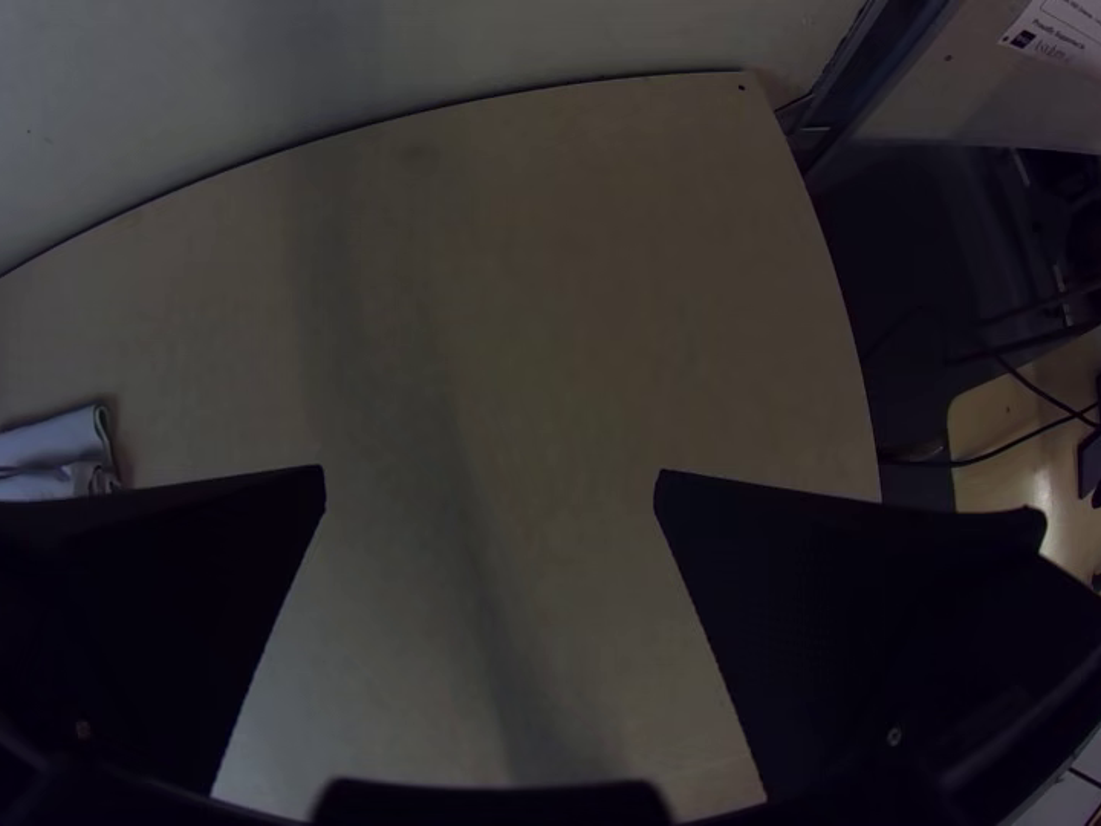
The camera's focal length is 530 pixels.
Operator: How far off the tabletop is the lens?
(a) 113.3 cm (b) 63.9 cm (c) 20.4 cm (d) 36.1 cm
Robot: (d)
